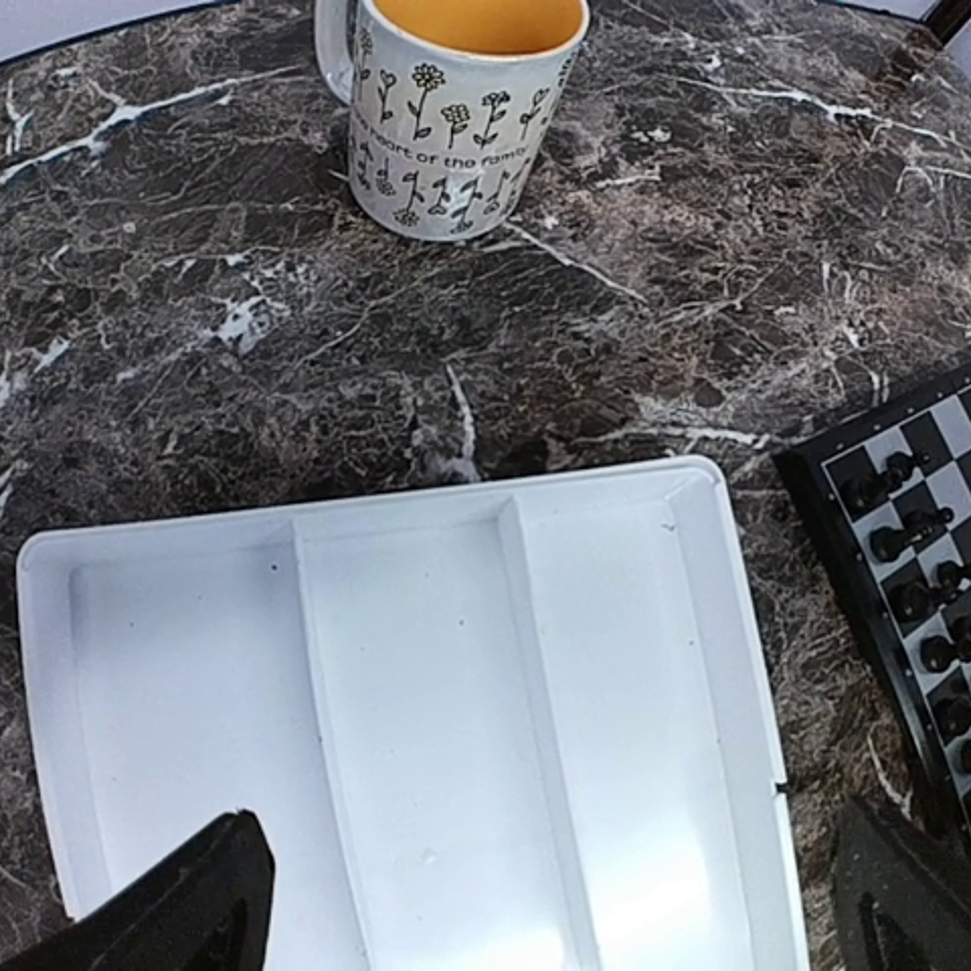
Ignoring left-right and up-down, how far ahead of the fingers along the approach axis is the white compartmented tray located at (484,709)? Roughly is fine.
approx. 14cm

how much do we translate the arm in the plane normal to the approach direction to target the mug
Roughly is fine.
left 3cm, up 13cm

The white compartmented tray sits on which side of the fingers, left or right?
left

